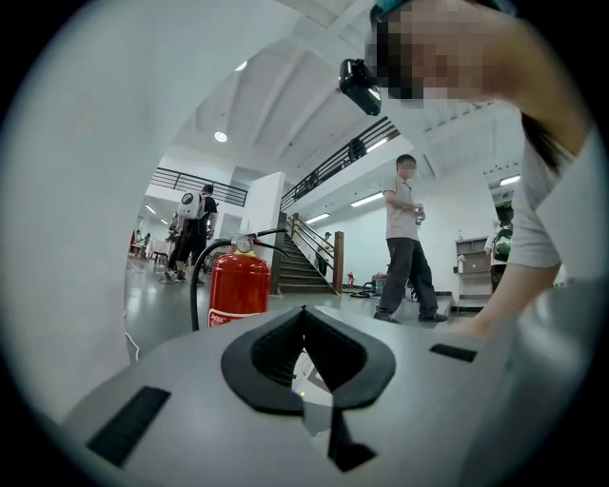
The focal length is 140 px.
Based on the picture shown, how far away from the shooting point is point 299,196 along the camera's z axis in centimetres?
538.8

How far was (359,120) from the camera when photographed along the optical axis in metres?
4.367

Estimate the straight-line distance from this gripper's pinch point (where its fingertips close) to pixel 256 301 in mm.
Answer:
177

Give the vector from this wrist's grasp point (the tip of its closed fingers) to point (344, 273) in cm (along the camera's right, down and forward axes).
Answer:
(123.7, 94.2, 414.4)

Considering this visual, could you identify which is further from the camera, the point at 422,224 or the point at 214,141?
the point at 214,141

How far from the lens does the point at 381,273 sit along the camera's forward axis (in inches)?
127.74

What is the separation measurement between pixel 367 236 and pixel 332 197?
144.8 cm

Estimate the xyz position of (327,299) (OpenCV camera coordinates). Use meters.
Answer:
(0.368, 0.915, 2.146)

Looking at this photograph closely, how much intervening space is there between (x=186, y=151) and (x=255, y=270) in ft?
25.108

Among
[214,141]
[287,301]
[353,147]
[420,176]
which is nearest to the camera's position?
[287,301]

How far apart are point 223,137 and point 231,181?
237.5cm

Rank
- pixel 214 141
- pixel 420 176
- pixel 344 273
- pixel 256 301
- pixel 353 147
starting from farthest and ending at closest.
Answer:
pixel 214 141 > pixel 344 273 > pixel 353 147 > pixel 420 176 > pixel 256 301

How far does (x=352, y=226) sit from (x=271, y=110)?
5.412 meters

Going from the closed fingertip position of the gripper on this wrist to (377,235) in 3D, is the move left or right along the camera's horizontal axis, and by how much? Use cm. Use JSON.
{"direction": "right", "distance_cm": 189.2}

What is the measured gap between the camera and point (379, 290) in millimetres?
2571

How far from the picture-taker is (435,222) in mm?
2327

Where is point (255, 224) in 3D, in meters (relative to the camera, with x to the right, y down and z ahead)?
(-1.040, -0.346, 2.950)

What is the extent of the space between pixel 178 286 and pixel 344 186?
3661 millimetres

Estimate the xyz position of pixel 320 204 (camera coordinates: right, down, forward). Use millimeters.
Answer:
(483, -1137, 4279)

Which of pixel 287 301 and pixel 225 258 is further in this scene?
pixel 287 301

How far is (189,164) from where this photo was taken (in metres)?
4.619

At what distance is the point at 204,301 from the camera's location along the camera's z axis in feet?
3.979

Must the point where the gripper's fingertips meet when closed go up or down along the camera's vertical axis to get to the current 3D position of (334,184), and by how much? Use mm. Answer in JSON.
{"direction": "up", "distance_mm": 1477}

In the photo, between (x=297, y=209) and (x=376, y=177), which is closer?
(x=376, y=177)

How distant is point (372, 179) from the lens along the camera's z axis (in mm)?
2876

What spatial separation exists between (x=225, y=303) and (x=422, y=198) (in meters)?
3.767

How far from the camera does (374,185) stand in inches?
125.06
